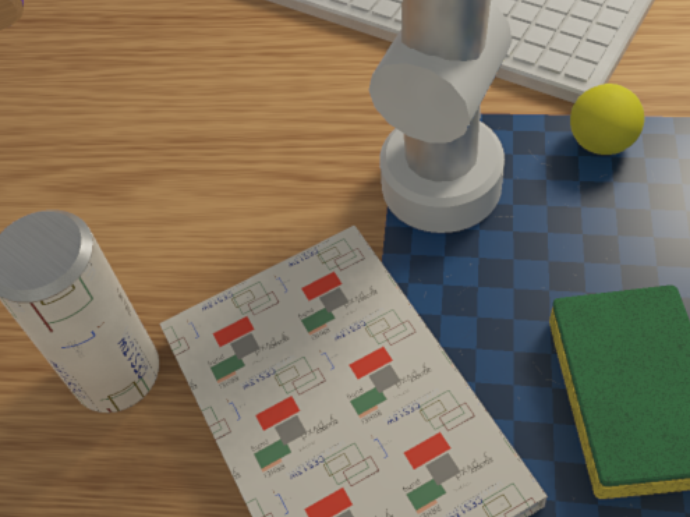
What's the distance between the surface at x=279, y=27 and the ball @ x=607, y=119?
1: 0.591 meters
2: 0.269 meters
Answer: 2
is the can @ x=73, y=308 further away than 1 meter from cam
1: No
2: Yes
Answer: 1
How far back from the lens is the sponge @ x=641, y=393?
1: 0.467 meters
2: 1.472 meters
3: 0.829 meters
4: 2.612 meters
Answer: 1
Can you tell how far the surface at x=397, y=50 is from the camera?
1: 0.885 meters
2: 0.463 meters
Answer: 2
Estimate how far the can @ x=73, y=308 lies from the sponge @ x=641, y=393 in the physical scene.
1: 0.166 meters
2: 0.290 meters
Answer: 2
